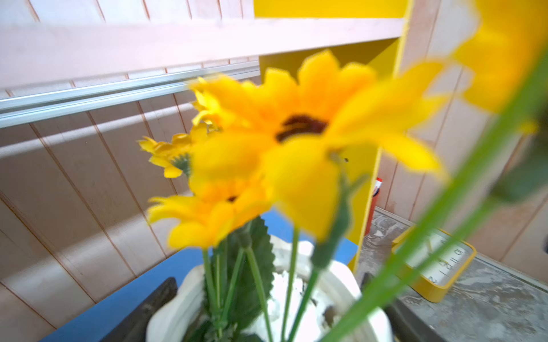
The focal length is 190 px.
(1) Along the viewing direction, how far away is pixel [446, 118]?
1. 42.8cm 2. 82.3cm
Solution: 1.
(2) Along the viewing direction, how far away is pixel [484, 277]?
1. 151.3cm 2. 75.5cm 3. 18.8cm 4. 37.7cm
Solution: 4.
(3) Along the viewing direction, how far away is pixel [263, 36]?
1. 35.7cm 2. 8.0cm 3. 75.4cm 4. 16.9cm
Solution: 2.
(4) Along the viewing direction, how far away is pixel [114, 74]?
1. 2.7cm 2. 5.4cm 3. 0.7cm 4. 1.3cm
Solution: 2.
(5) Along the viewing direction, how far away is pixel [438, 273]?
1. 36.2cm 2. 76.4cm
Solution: 1.
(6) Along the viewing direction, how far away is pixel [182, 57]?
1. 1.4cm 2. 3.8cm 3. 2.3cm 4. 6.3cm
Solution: 4.
